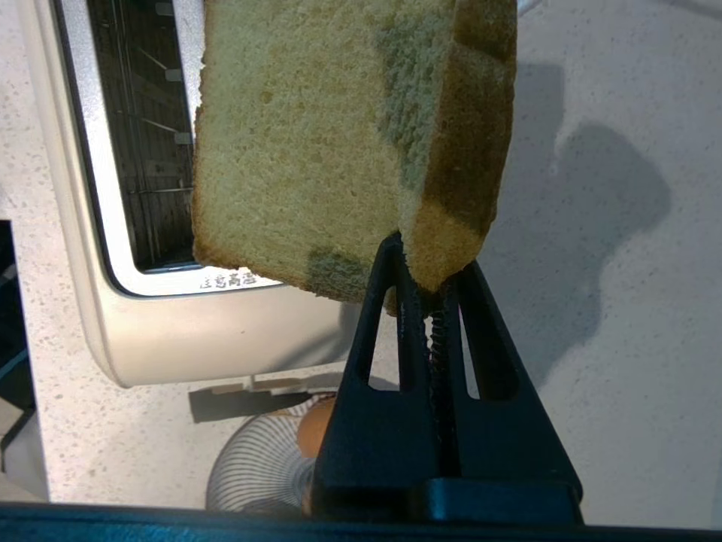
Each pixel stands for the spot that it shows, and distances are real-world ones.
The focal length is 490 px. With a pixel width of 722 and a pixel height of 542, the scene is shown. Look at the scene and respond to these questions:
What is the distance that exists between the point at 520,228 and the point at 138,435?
0.334 metres

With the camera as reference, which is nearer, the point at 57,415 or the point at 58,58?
the point at 58,58

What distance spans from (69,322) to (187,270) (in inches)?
8.49

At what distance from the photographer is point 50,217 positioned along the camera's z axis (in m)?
0.337

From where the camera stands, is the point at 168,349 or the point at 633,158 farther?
the point at 633,158

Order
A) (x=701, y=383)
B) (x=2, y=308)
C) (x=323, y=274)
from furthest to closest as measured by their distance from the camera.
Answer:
(x=2, y=308), (x=701, y=383), (x=323, y=274)

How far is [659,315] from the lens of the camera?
40.7 centimetres

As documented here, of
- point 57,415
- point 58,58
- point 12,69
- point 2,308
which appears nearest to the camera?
point 58,58

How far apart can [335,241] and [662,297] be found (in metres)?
0.373

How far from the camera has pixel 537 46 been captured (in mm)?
356

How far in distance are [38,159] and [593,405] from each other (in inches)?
18.42

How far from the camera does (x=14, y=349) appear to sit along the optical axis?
2.834ft

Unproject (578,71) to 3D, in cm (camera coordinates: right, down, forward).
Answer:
(16.6, -15.2, 36.4)

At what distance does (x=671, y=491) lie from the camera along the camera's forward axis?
444 mm

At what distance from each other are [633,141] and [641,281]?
115 millimetres

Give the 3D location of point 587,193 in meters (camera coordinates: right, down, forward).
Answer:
(0.180, -0.062, 0.382)

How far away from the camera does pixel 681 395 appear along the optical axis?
0.423 metres

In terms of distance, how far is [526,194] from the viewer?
0.377 meters

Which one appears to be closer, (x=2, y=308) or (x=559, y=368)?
(x=559, y=368)

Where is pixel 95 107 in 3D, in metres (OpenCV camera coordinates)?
(-0.097, -0.060, 0.180)

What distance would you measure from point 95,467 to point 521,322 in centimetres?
35.1

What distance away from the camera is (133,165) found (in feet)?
0.653

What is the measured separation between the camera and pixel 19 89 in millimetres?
319
